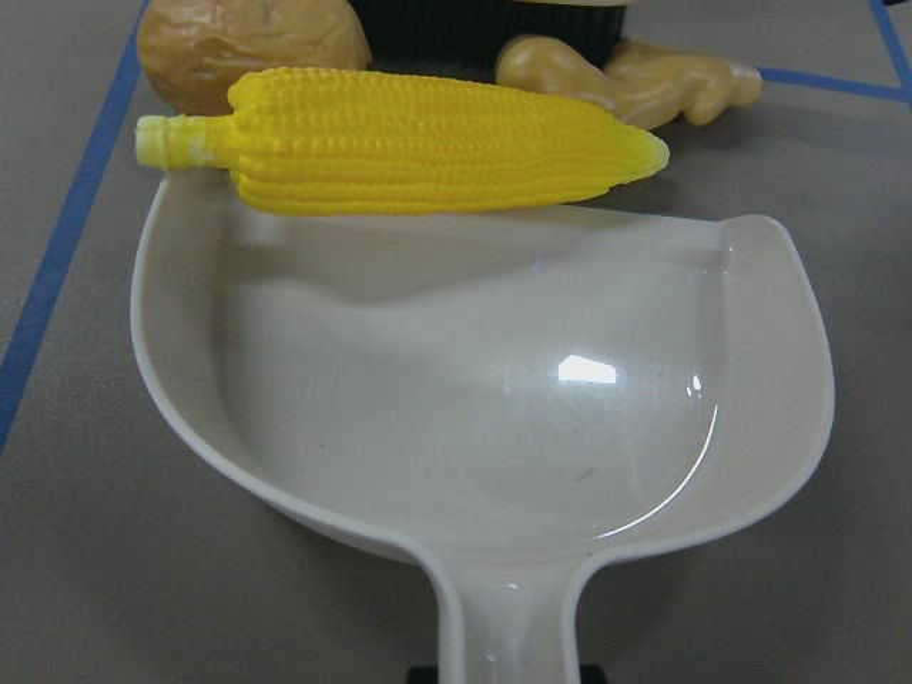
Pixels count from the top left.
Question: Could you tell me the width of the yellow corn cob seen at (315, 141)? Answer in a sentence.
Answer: The true width of the yellow corn cob seen at (315, 141) is 4.6 centimetres.

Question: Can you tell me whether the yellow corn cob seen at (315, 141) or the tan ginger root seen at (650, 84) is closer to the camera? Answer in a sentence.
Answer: Weighing the yellow corn cob seen at (315, 141) against the tan ginger root seen at (650, 84) for camera distance, the nearer is the yellow corn cob.

